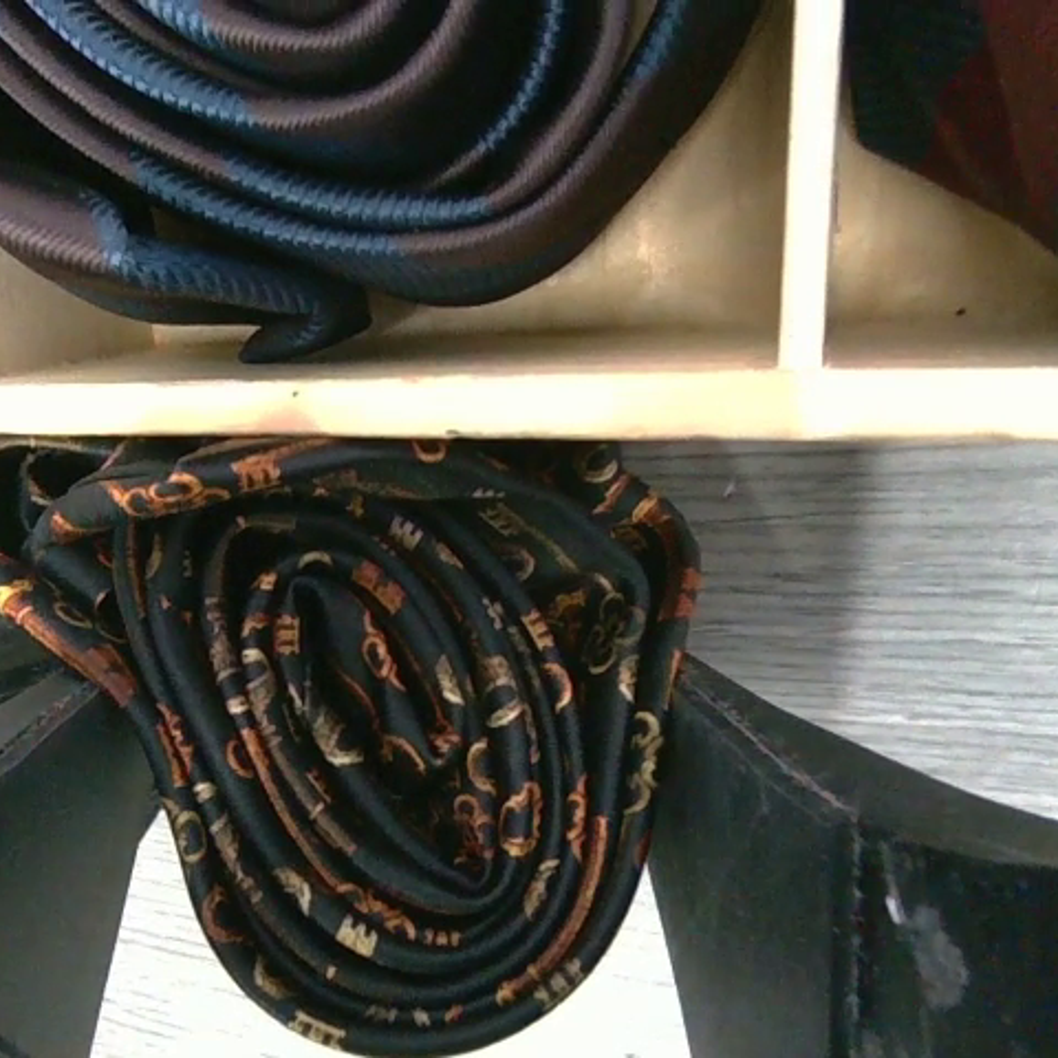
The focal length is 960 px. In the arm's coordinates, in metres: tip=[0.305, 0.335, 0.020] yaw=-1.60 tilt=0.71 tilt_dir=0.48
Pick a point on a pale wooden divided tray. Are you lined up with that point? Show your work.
Pale wooden divided tray: pixel (799, 298)
Where the gripper would land if it went straight down: (387, 656)
Offset right in the picture ≈ 0.055 m
Offset up in the picture ≈ 0.056 m
Picture right, in the arm's axes = (cos(yaw), sin(yaw)) = (cos(-1.60), sin(-1.60)) = (-0.029, -1.000)
Picture up, in the arm's axes = (-sin(yaw), cos(yaw)) = (1.000, -0.029)
Move = offset right × picture right + offset up × picture up = 0.055 × (-0.029, -1.000) + 0.056 × (1.000, -0.029) = (0.054, -0.057) m
Goal = tip + move = (0.305, 0.335) + (0.054, -0.057) = (0.359, 0.278) m
Distance to move = √(0.054² + (-0.057)²) = 0.079 m
Lined up (within 0.02 m)? 0.079 ≥ 0.02, so no
